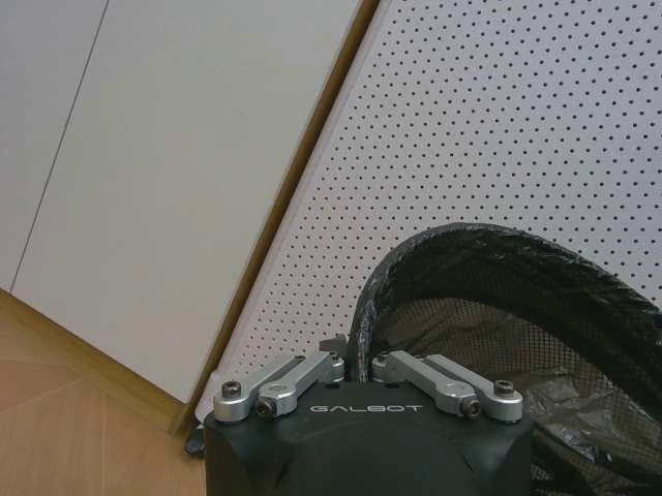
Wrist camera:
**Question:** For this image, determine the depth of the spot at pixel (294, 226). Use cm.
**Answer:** 67.7

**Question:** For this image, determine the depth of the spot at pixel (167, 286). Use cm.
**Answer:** 70.9

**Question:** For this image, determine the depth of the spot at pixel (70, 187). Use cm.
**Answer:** 74.5

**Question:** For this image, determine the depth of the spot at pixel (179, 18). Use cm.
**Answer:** 67.9

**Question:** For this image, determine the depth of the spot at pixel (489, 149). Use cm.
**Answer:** 59.9

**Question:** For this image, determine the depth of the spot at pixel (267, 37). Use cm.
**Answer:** 64.8

